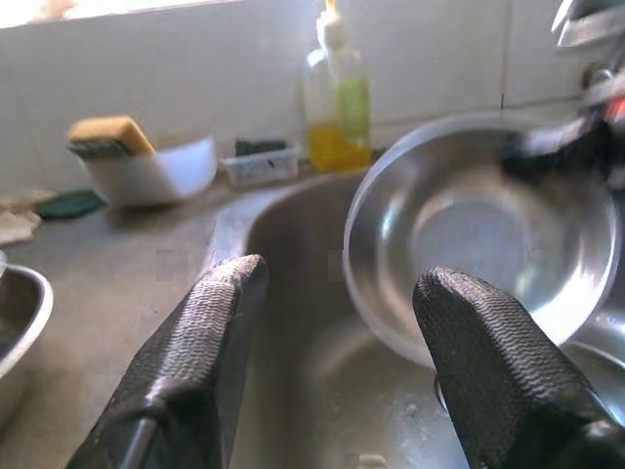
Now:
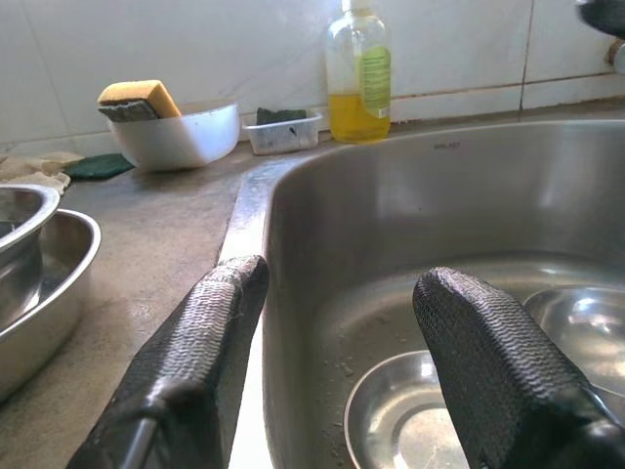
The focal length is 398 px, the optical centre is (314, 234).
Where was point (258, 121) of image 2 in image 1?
[236, 152]
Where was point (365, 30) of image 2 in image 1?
[342, 61]
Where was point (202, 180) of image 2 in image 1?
[177, 218]
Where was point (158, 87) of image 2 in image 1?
[129, 125]
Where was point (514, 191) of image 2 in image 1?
hidden
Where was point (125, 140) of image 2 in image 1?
[96, 177]
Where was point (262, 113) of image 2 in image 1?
[240, 145]
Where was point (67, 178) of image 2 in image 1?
[37, 218]
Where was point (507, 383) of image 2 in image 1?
on the gripper
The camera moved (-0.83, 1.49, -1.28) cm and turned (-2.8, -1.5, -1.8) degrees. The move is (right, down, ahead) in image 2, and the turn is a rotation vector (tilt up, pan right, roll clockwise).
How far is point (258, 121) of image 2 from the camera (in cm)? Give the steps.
In image 1: (236, 152)
Lens distortion: small
Corrected for the turn = (236, 152) rotated by (2.8, 1.5, 1.8) degrees = (249, 130)
Disparity in x = 249 - 258 = -9 px, too small to triangulate
Depth by eye ≈ 47.8 cm
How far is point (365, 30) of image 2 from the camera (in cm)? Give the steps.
In image 1: (342, 61)
Lens distortion: small
Corrected for the turn = (342, 61) rotated by (2.8, 1.5, 1.8) degrees = (359, 38)
Disparity in y = 38 - 30 = 8 px, too small to triangulate
Depth by eye ≈ 41.0 cm
